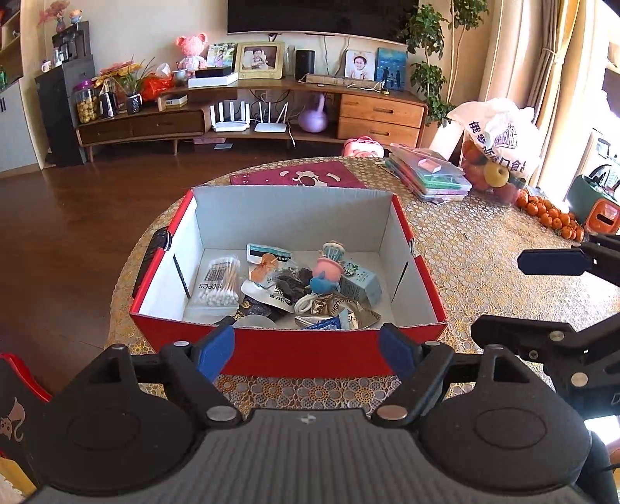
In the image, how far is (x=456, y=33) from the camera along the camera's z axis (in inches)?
47.34

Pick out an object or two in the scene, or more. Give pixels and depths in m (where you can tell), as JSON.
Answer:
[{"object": "red cardboard box", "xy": [294, 351], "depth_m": 0.244}, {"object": "teal-and-white packet", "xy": [261, 250], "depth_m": 0.402}, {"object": "pale blue carton", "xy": [358, 282], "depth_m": 0.355}, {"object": "crumpled gold foil wrapper", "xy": [341, 308]}, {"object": "white coiled cable", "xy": [305, 302]}, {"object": "white plastic bag", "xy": [500, 135], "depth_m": 0.505}]

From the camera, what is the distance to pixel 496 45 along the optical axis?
110.0 cm

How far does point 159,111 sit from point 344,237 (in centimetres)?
177.0

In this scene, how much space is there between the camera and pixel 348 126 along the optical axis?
5.212 ft

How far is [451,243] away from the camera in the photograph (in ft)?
1.582

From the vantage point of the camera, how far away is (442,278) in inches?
16.39

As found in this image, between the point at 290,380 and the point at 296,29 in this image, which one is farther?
the point at 296,29

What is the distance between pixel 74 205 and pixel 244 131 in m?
1.230

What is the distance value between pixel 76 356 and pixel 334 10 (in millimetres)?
2214

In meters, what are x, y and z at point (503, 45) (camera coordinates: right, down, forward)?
(1.151, -1.247, 1.055)

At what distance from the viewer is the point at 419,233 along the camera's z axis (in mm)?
496

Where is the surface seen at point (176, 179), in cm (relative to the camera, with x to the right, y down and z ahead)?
(-79.8, -47.7, 159.5)

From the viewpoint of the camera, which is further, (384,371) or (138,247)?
(138,247)

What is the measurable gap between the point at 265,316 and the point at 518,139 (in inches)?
24.69

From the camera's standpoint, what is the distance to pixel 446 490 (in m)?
0.034

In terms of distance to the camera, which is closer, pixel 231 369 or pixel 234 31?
pixel 231 369

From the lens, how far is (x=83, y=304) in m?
0.923
